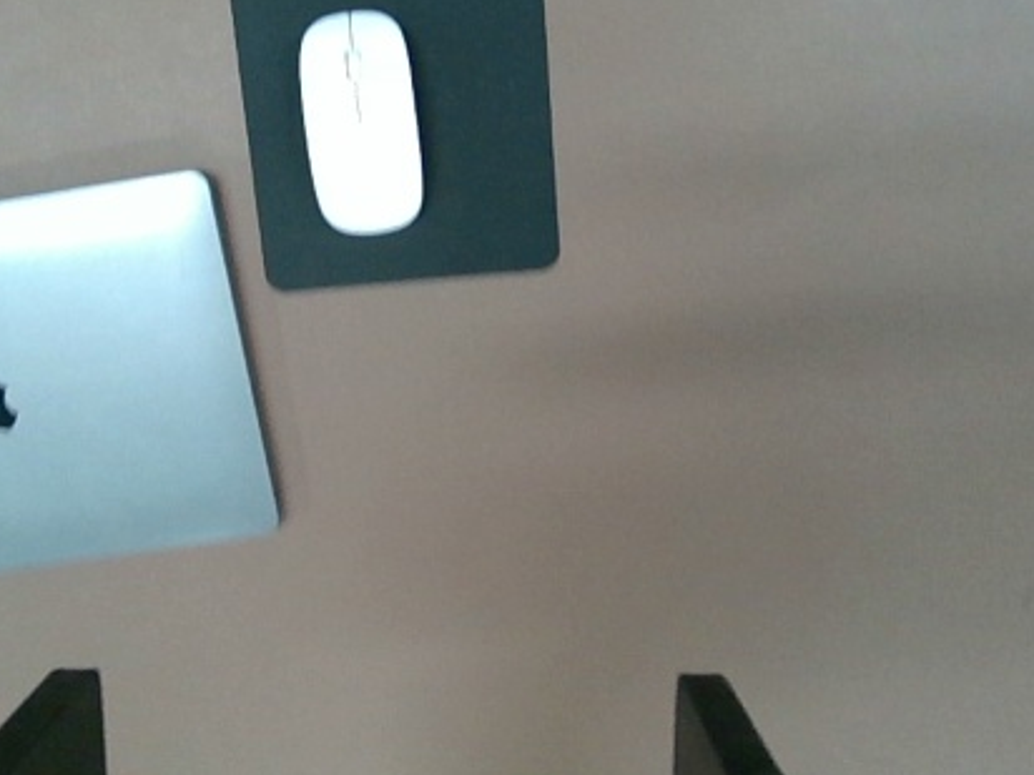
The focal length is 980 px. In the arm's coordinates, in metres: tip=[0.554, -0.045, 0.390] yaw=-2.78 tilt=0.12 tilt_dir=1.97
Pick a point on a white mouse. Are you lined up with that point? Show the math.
White mouse: at (360, 121)
Where the gripper would land: (428, 320)
Error right in the picture: about -0.032 m
Error up in the picture: about 0.110 m
Picture right, in the arm's axes = (cos(yaw), sin(yaw)) = (cos(-2.78), sin(-2.78)) = (-0.935, -0.354)
Picture up, in the arm's axes = (-sin(yaw), cos(yaw)) = (0.354, -0.935)
Move = error right * picture right + error up * picture up = -0.032 * (-0.935, -0.354) + 0.110 * (0.354, -0.935) = (0.069, -0.092) m
Goal = tip + move = (0.554, -0.045) + (0.069, -0.092) = (0.623, -0.137) m
Length of the move = sqrt(0.069^2 + (-0.092)^2) = 0.115 m
Lined up (within 0.02 m)? 0.115 >= 0.02, so no
